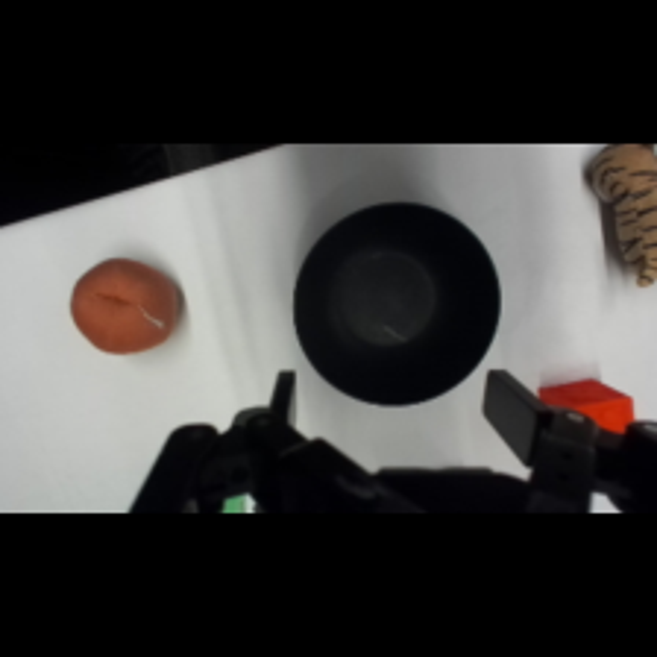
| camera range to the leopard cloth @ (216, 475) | Can't see any leopard cloth |
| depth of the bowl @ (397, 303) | 36.4cm |
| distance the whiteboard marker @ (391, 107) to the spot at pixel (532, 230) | Not in the image |
